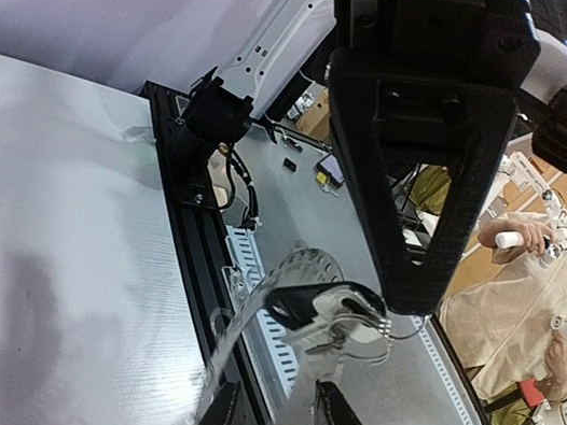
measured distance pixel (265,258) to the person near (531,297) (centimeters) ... 66.0
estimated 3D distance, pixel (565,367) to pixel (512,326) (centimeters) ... 19.8
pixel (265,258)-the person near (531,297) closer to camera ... pixel (265,258)
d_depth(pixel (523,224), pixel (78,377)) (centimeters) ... 47.1
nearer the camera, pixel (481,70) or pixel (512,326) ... pixel (481,70)
